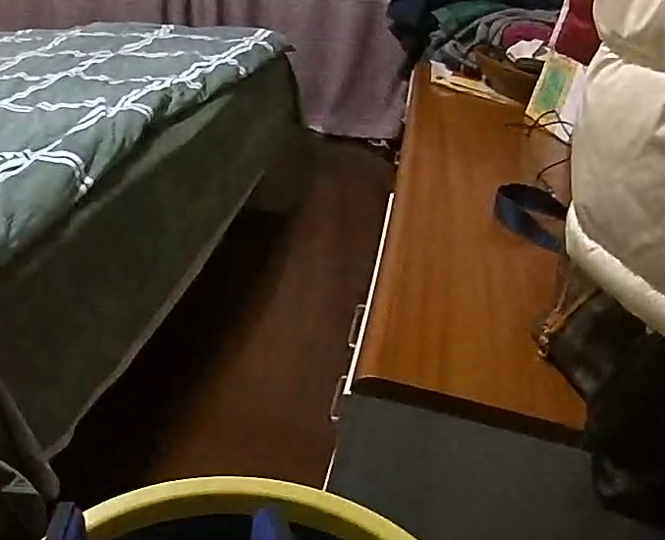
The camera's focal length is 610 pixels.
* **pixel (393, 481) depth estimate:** 60.8 cm
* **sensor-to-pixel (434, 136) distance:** 124.0 cm
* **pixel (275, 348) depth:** 154.0 cm
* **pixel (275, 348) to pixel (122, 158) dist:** 69.3 cm
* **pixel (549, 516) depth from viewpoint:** 58.8 cm
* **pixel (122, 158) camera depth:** 102.1 cm
